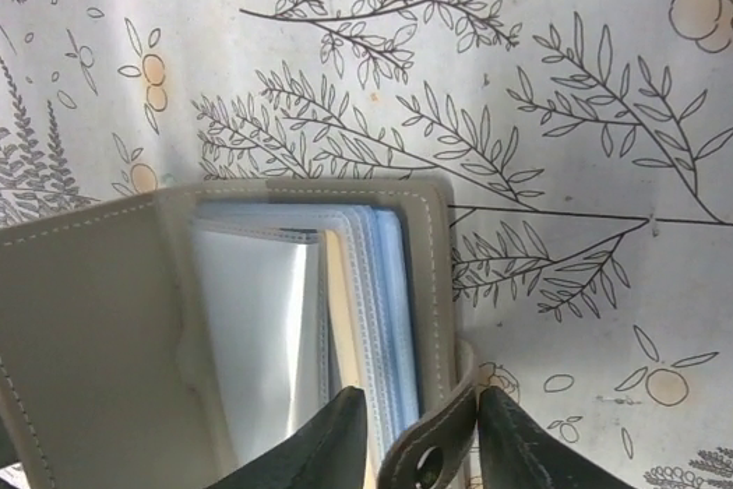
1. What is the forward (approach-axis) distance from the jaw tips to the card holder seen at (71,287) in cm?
2.1
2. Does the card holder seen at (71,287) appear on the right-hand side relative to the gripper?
Nope.
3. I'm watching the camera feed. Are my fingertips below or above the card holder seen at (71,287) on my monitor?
Below.
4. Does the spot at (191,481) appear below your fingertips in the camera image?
Yep.
